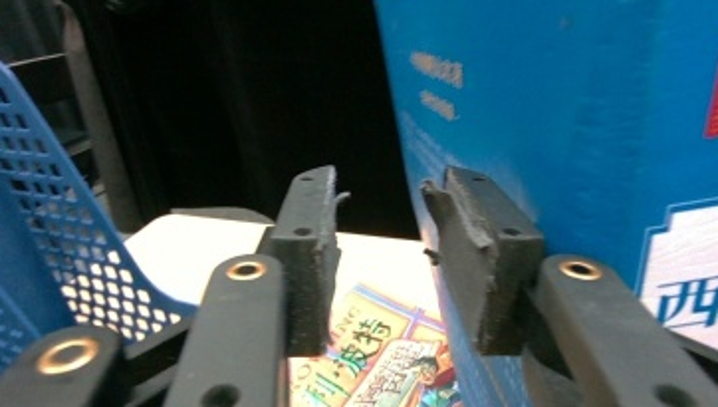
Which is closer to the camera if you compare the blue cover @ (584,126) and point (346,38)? the blue cover @ (584,126)
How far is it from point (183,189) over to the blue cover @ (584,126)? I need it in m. 1.660 m
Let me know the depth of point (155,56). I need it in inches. 53.5 in
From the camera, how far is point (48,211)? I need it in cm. 34.8 cm
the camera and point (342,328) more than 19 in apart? nope
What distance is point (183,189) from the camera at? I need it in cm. 158.4 cm
